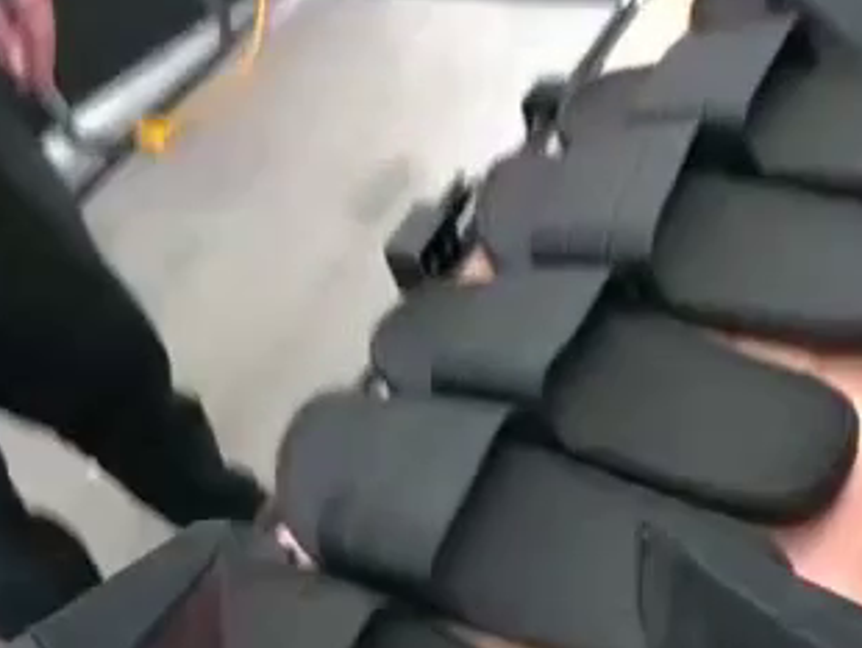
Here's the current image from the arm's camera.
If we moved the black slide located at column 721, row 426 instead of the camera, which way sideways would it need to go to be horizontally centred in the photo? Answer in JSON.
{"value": "left"}
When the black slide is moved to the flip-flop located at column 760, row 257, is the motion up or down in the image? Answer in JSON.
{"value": "up"}
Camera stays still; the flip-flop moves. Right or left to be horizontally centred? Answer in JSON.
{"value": "left"}
